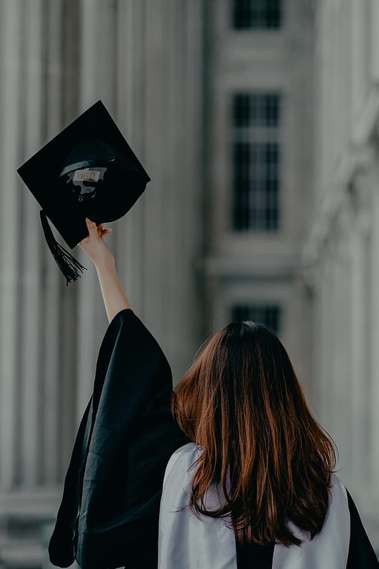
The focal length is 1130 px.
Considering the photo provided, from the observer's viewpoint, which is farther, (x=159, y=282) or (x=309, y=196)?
(x=309, y=196)

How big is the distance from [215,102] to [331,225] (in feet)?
28.3

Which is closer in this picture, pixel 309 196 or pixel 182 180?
pixel 182 180

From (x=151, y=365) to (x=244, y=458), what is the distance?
0.39 m

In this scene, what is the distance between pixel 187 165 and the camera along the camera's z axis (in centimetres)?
2350

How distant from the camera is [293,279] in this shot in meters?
27.8

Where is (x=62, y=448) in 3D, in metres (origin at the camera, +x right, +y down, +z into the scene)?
(-0.87, 1.13, 7.84)

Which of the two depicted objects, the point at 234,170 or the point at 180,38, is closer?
the point at 180,38

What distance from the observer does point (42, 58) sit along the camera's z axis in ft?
26.1

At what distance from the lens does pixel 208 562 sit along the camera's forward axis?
8.74 ft

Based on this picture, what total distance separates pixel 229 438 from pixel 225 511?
6.6 inches

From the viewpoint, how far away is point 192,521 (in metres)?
2.68

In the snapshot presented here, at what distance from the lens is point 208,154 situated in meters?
27.8

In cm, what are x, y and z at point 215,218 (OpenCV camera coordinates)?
(64, -161, 2774)

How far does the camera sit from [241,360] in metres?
2.75

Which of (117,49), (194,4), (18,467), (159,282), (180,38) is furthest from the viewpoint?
(194,4)

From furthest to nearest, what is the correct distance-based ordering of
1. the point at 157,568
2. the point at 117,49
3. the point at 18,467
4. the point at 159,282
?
the point at 159,282, the point at 117,49, the point at 18,467, the point at 157,568

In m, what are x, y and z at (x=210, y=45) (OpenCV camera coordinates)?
(0.52, -5.89, 27.85)

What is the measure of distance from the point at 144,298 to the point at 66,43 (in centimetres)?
528

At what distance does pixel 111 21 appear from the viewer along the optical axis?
933cm

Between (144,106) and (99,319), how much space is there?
4.26 meters

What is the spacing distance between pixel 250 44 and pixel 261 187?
354cm

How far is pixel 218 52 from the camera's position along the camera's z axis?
27.9 metres
